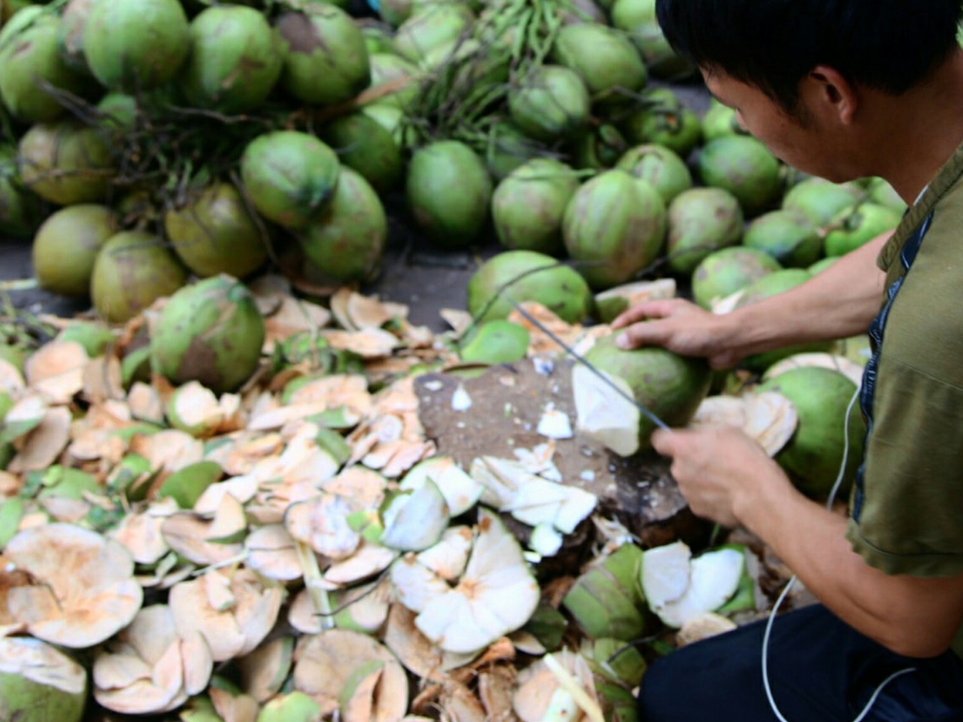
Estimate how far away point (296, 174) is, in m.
2.736
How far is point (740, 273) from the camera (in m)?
2.689
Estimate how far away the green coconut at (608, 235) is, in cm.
288.5
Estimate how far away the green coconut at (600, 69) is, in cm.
334.6
